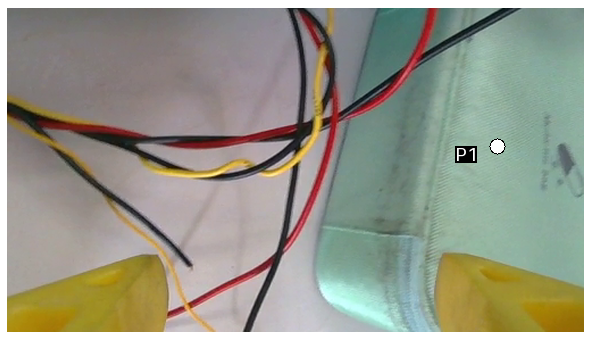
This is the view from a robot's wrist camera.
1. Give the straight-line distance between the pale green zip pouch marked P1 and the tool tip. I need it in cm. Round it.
20
